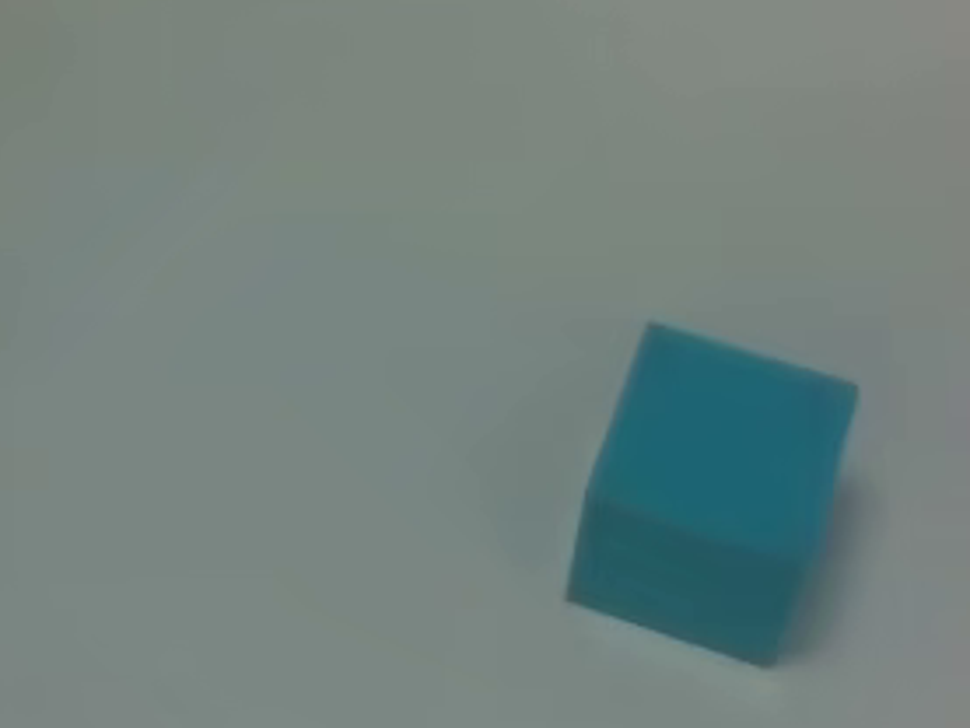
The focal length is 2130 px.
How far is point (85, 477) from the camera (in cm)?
45.2
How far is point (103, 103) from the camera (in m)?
0.524
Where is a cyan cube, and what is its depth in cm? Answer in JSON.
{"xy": [719, 460], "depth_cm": 40.2}
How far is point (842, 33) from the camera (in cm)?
54.1
